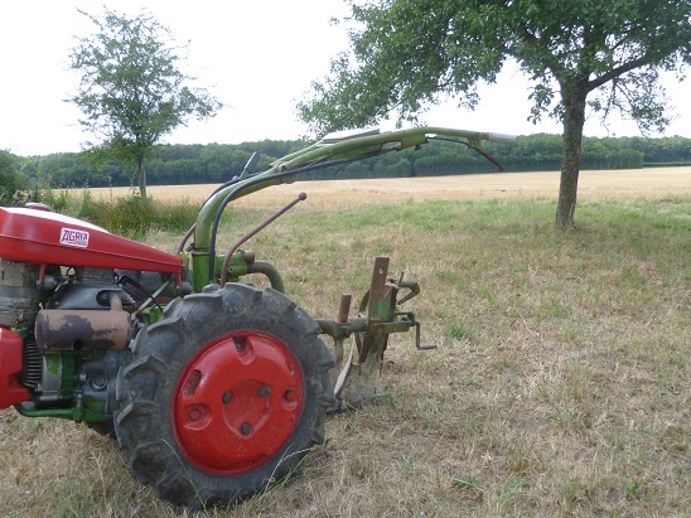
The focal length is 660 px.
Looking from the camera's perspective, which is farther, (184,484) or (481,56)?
(481,56)

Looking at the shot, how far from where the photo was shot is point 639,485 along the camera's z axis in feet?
11.2

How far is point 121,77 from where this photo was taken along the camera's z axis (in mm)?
23447

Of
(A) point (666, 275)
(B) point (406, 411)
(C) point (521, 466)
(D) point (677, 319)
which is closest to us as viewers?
(C) point (521, 466)

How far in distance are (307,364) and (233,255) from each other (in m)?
0.96

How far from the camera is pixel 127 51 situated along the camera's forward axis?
78.5 ft

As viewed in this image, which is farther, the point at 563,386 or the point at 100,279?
the point at 563,386

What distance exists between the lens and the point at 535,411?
14.7 ft

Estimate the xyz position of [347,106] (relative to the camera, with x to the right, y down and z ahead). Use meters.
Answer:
(0.04, -2.90, 12.65)

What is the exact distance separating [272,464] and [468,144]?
218 cm

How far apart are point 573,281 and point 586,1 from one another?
4.11 meters

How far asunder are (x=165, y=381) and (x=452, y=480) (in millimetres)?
1579

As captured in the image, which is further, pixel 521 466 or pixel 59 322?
pixel 521 466

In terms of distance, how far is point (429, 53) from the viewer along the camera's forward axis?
11698mm

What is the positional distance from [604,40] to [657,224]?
196 inches

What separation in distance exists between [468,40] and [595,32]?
1.96m

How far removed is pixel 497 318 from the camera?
22.6 ft

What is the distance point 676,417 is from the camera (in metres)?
4.33

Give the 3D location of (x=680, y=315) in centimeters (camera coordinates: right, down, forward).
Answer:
(349, 59, 689)

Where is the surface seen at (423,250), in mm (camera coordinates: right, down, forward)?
(1290, -145, 11007)

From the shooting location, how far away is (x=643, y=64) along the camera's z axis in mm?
11734

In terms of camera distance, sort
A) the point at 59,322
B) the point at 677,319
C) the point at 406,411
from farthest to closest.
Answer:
the point at 677,319 > the point at 406,411 > the point at 59,322

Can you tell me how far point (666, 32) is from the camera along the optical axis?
10115mm
